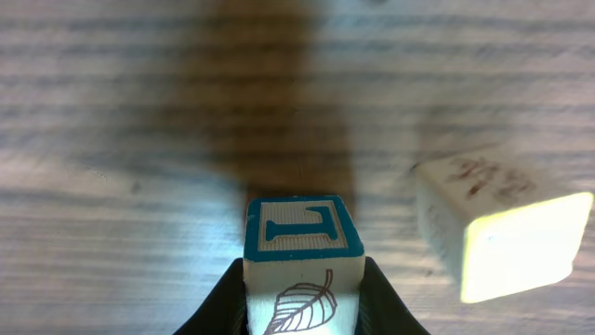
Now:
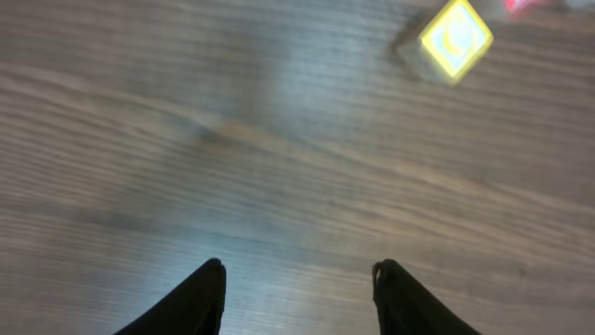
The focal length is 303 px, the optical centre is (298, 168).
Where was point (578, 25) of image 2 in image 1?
out of view
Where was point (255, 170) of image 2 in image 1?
[87, 233]
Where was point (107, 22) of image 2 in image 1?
out of view
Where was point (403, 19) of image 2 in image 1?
out of view
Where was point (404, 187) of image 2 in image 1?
[386, 215]
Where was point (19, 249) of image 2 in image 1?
out of view
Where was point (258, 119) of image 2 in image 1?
[45, 144]
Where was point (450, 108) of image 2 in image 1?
[476, 42]
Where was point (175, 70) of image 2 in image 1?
out of view
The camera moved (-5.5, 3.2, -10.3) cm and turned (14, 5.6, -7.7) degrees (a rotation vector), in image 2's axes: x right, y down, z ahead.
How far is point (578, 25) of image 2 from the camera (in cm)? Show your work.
Match in image 1: out of view, so can't triangulate
Depth by eye ≈ 19.3 cm
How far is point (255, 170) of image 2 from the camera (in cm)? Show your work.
Match in image 1: (87, 233)
Lens distortion: small
Without the rotation = (87, 233) rotated by (-14, -5.6, 7.7) degrees = (6, 288)
Disparity in x = 6 − 255 = -249 px
Pixels from centre = 6 − 298 = -292 px
Depth = (focal length × move right − pixels from centre × move ahead) ÷ disparity = (303 × (-5.5) − (-292) × (-10.3)) ÷ (-249) = (-1666.5 − 3007.6) ÷ (-249) = -4674.1 ÷ (-249) = 18.8 cm
